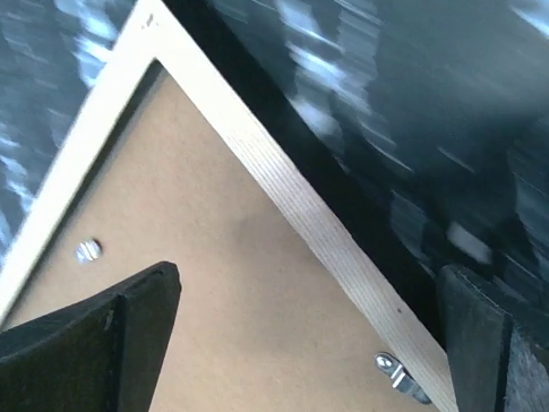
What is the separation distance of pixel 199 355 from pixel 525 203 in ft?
0.52

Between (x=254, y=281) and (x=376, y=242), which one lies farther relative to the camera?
(x=254, y=281)

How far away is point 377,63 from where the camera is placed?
14.0 cm

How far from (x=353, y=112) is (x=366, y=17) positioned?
2.7cm

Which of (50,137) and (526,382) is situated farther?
(50,137)

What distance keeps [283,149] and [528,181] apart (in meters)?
0.07

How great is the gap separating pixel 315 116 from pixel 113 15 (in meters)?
0.09

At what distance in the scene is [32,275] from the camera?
0.28 meters

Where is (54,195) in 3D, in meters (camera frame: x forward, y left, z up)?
(0.235, 0.099, 0.005)

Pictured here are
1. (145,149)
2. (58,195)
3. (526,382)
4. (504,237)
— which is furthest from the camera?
(58,195)

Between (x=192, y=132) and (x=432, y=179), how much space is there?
0.298ft

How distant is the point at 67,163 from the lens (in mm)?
223

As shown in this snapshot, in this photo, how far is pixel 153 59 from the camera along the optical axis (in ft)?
0.57

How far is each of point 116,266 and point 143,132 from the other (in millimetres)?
73

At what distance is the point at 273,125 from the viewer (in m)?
0.15

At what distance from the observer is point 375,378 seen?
0.564 feet

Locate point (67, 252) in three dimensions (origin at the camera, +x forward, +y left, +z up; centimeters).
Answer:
(25.9, 10.3, -2.4)

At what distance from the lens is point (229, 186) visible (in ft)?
0.60

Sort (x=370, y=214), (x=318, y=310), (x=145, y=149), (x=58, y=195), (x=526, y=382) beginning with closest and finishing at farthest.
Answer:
(x=526, y=382) → (x=370, y=214) → (x=318, y=310) → (x=145, y=149) → (x=58, y=195)

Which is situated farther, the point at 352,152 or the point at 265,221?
the point at 265,221

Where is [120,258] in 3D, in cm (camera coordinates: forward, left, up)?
(23.6, 7.0, -2.4)

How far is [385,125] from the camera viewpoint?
14.5 centimetres

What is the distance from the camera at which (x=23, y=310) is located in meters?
0.30
